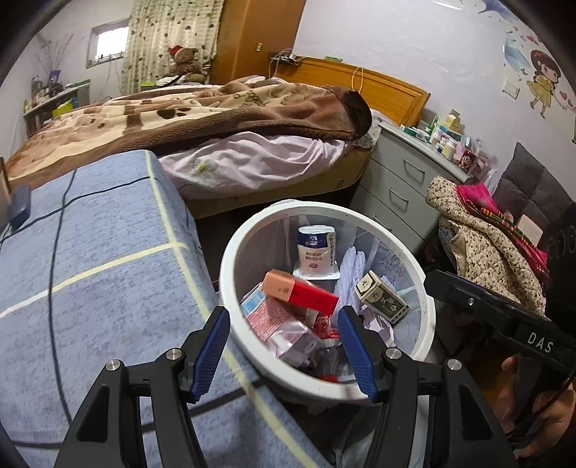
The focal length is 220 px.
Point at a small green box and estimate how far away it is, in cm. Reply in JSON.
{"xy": [381, 297], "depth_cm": 22.7}
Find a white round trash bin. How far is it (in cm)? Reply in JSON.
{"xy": [230, 274], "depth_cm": 19.1}
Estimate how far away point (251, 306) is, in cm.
19.3
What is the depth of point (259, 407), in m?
0.127
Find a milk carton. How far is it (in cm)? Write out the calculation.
Location: (317, 248)
Edges: (298, 252), (335, 252)
Apparent size = 335 - 298 = 37 px
Actual size ~ 4.7 cm
Depth = focal length * actual size / apparent size = 220 * 4.7 / 37 = 27.9 cm
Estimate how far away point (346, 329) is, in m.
0.100
